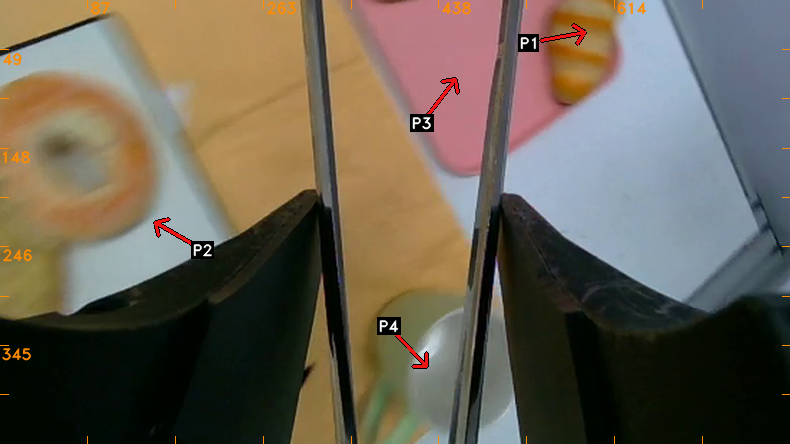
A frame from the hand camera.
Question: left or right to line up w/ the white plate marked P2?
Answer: left

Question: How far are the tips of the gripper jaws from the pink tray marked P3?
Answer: roughly 33.0 centimeters

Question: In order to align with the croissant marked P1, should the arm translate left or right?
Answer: right

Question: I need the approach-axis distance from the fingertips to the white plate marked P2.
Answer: roughly 10.7 centimeters

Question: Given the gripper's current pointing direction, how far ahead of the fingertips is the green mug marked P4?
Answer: roughly 2.9 centimeters

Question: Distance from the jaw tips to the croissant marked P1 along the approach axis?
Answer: roughly 29.8 centimeters

